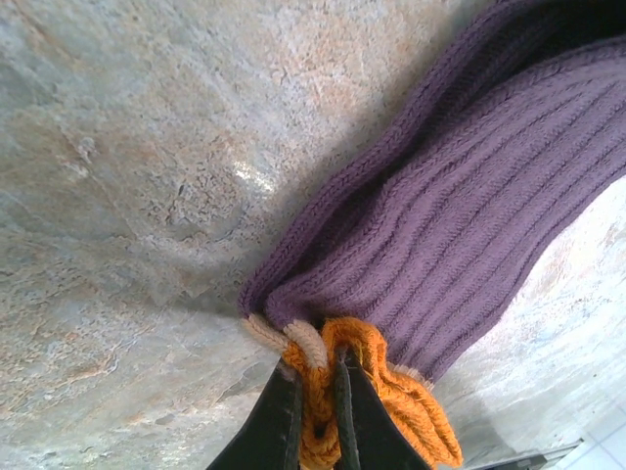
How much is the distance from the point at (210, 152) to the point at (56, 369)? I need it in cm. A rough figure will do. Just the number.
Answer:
6
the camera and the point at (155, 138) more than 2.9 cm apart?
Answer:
yes
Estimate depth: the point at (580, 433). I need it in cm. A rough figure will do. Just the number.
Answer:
58
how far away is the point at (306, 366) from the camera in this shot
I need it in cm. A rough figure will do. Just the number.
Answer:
8
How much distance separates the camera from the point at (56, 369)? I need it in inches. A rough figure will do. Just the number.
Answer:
3
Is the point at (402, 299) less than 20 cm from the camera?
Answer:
yes
